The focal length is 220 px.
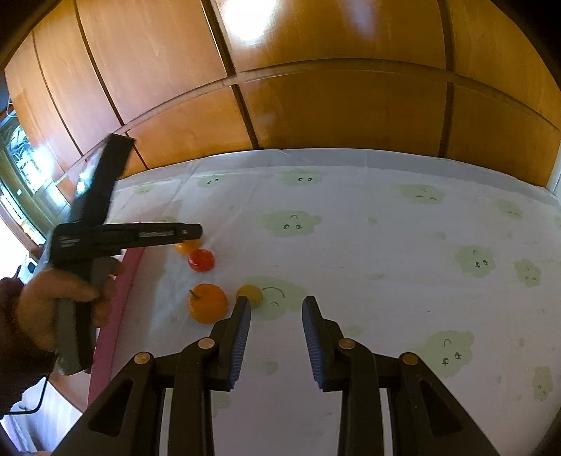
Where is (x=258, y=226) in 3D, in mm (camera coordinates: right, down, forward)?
(-22, -23, 272)

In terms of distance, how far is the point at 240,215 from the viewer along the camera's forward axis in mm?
293

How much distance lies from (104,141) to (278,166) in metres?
0.278

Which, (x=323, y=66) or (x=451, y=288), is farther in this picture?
(x=323, y=66)

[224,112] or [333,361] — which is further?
[224,112]

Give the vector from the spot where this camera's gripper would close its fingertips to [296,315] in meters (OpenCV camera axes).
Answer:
(0.017, 0.029, 0.063)

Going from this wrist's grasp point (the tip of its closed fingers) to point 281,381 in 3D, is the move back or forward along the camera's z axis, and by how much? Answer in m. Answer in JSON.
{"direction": "forward", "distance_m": 0.026}

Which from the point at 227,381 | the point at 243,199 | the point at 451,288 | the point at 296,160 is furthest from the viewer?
the point at 296,160

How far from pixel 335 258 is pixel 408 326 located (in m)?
0.103

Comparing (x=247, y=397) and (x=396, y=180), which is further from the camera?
(x=396, y=180)

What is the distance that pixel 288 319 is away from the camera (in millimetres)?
191

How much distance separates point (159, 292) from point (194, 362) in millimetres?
211

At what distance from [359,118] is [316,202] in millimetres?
198

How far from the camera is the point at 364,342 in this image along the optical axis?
16.1 cm

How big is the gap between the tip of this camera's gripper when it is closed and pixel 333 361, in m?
0.061

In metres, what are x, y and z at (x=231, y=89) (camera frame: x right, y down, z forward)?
(-0.087, -0.299, 0.331)

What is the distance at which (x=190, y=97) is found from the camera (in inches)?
13.93

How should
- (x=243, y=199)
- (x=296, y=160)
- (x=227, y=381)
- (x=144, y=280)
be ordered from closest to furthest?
(x=227, y=381)
(x=144, y=280)
(x=243, y=199)
(x=296, y=160)

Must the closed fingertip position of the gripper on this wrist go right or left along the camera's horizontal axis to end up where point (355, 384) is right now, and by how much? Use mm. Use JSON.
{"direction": "right", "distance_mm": 24}

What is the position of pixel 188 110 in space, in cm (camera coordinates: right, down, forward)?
(-19.5, -29.8, 38.1)

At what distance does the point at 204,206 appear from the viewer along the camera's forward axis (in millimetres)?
326

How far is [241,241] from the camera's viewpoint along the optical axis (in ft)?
0.866

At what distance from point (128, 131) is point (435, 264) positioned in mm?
738

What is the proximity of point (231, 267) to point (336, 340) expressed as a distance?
0.177 metres

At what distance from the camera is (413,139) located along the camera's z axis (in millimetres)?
307

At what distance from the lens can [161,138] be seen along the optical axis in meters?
0.456

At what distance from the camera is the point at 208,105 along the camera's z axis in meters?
0.366
